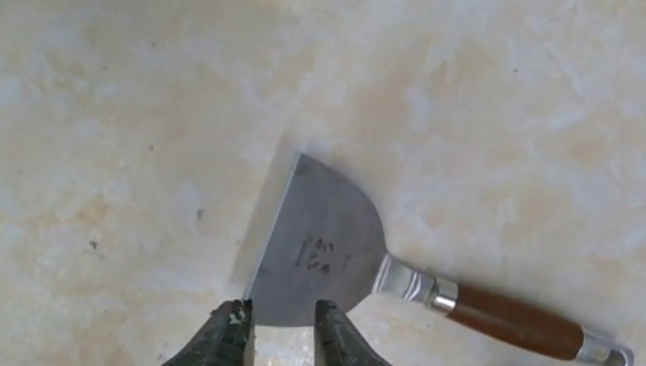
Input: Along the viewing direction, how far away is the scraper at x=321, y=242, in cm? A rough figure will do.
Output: 33 cm, roughly.
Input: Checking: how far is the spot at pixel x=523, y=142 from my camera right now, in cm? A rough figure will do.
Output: The spot at pixel x=523, y=142 sits about 37 cm away.
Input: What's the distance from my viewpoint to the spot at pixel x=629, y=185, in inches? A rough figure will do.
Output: Around 15 in.
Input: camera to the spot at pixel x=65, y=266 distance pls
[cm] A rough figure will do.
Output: Somewhere near 33 cm.
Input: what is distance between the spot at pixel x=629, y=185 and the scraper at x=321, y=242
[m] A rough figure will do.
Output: approx 0.19 m
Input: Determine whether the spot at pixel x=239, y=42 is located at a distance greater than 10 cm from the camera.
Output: yes
